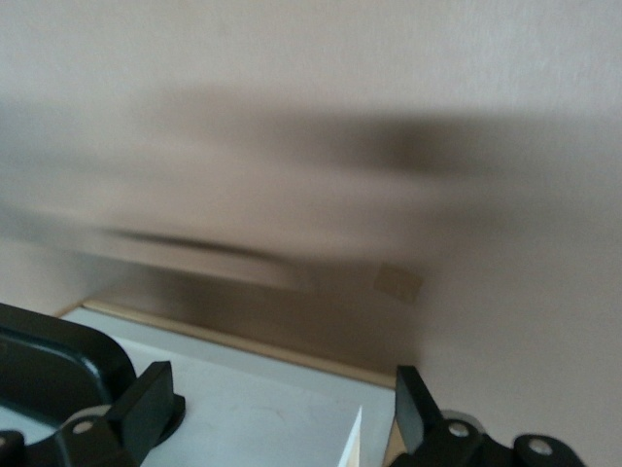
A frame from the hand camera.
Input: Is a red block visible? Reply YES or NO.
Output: NO
Input: Is the point at (587, 372) at less than 400 millimetres from the camera? Reply YES or NO.
Output: YES
Input: Please report the distance between the lens and the white panel @ (254, 409). Not visible? Then just say "n/a".
Output: 236 millimetres
